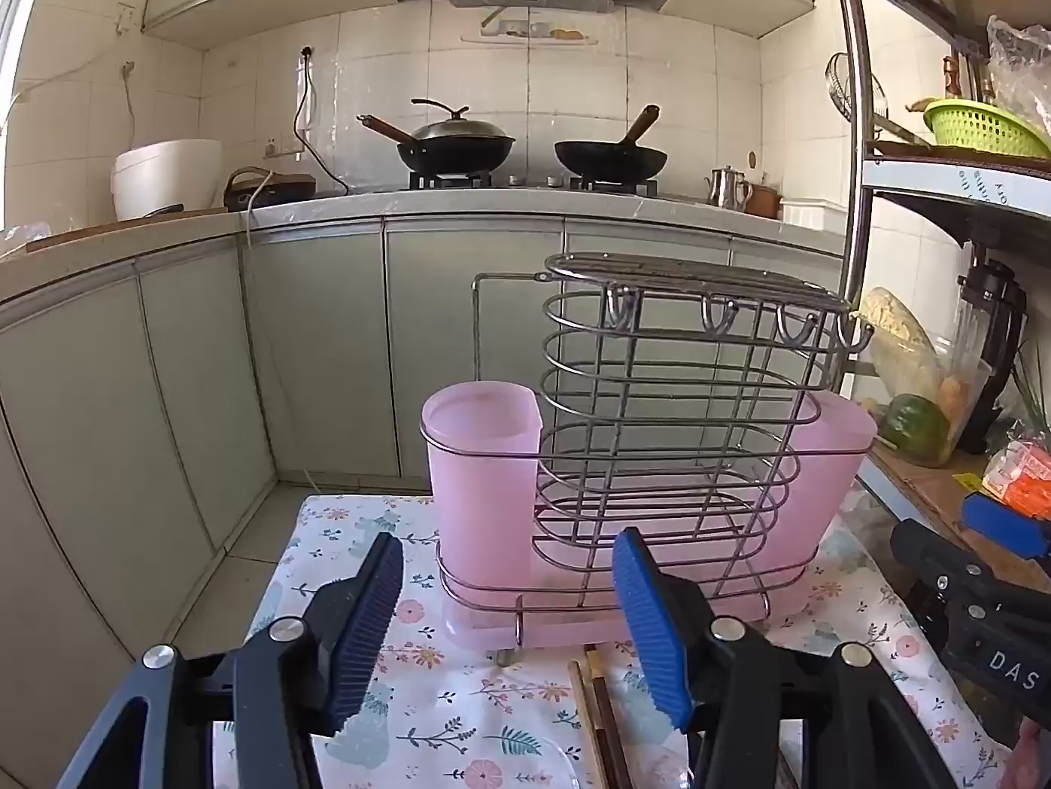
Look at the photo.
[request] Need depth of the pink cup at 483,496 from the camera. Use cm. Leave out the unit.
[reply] 22.6
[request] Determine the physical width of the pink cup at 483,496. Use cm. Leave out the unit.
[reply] 5.3
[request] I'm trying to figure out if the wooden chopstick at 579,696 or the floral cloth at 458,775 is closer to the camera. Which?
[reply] floral cloth
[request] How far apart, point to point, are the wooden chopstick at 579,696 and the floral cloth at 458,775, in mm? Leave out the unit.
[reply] 86
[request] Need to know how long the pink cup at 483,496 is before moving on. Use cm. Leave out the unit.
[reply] 11.9
